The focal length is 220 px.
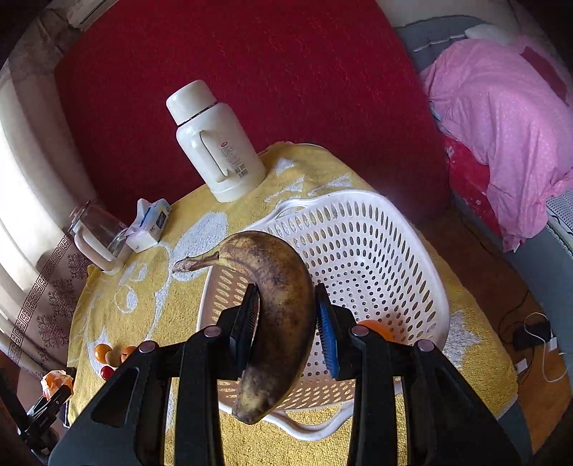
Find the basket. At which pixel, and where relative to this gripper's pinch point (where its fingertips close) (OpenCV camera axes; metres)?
(412, 251), offset (0.084, -0.026, -0.001)

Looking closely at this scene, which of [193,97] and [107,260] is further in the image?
[107,260]

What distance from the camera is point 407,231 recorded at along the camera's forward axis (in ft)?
0.434

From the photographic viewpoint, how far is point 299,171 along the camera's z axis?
15.41 inches

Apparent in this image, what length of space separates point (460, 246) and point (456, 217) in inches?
7.68

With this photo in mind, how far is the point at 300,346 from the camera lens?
9.1cm

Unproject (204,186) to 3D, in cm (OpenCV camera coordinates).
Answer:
(-20.1, -12.2, 52.6)

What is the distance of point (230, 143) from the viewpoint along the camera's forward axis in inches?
14.27

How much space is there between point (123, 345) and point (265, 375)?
0.350 metres

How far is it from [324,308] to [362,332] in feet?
0.081

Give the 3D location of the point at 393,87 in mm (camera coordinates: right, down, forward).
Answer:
(490, -658, 731)

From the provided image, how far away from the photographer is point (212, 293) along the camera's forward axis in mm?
176

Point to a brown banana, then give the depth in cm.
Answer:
[283, 312], 9.9 cm

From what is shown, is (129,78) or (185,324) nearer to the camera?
(185,324)

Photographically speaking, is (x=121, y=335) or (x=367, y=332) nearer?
(x=367, y=332)

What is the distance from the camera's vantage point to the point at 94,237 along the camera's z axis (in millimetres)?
389

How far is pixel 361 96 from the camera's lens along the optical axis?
763 mm

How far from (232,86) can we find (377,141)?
0.668m

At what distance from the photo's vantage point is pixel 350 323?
83 millimetres
